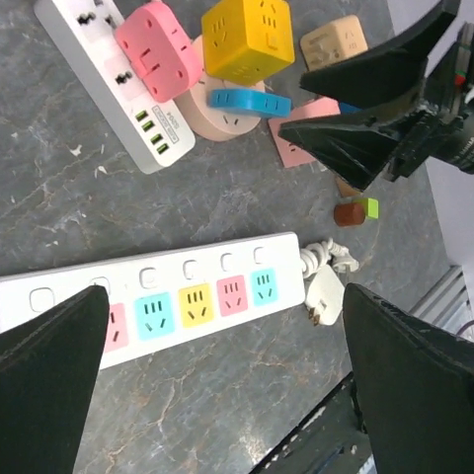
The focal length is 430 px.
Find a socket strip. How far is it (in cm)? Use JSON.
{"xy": [192, 291], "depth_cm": 36.8}
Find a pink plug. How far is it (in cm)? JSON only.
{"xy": [150, 35], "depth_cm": 30.9}
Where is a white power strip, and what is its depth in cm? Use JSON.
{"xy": [150, 127], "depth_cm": 35.5}
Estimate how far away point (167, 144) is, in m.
0.363
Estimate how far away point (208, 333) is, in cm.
37.7
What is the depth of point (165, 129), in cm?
36.2
